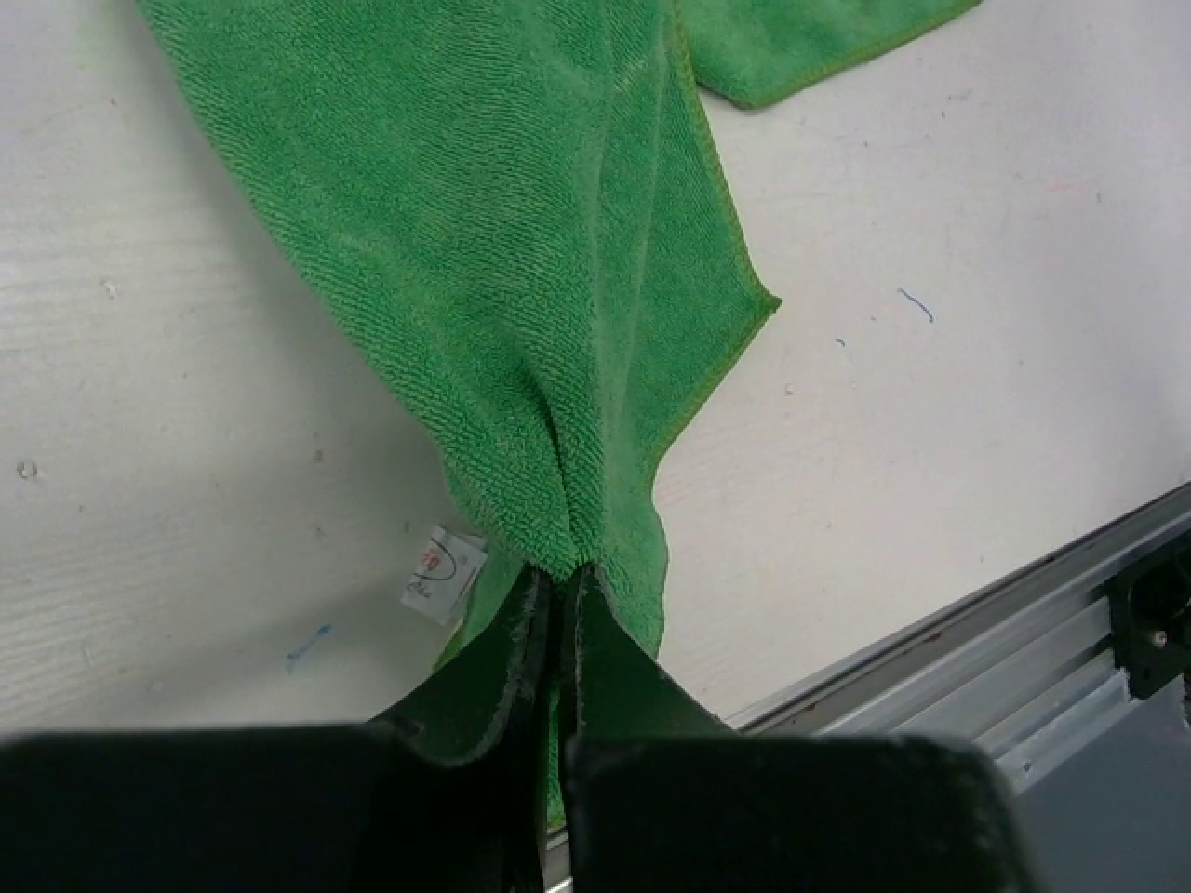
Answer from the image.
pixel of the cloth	(505,244)
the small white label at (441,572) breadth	0.02 m
